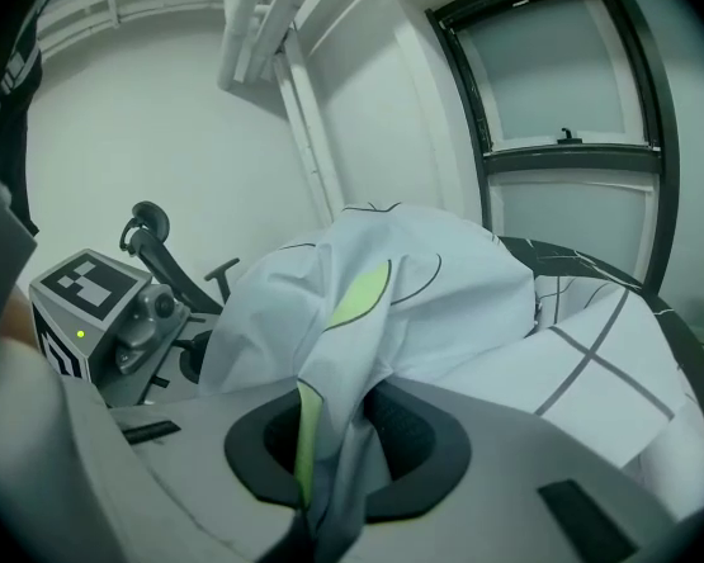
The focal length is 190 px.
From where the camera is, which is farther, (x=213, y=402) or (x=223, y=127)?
(x=223, y=127)

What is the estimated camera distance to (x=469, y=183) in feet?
2.371

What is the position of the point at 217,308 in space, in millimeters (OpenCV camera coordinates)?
(-453, 96, 568)

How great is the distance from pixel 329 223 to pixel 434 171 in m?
0.697

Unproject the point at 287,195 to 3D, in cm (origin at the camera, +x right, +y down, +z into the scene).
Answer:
(-47.1, -61.7, 126.9)

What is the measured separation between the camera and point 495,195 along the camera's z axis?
31.82 inches

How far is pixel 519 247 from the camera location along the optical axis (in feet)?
1.032

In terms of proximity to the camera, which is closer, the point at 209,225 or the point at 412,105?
the point at 412,105

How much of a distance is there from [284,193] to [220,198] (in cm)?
44.4

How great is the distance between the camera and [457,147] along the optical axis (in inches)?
24.27

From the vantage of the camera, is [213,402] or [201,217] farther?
[201,217]

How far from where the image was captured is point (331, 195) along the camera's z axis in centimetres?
103.2

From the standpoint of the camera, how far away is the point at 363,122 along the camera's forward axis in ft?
2.707

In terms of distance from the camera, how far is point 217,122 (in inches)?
34.37

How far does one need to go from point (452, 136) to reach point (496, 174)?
0.371 m

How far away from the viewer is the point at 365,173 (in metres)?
0.996

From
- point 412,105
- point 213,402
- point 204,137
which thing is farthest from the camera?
point 204,137

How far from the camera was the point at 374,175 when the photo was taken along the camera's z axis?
96.0 cm

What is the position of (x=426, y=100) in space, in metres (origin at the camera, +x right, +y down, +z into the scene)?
(0.297, -0.713, 0.547)

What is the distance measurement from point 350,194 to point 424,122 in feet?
2.082

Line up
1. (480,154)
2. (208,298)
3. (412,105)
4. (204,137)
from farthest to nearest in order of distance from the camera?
(204,137) → (480,154) → (412,105) → (208,298)

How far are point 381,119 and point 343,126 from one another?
0.287 metres

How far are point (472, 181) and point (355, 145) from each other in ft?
2.158
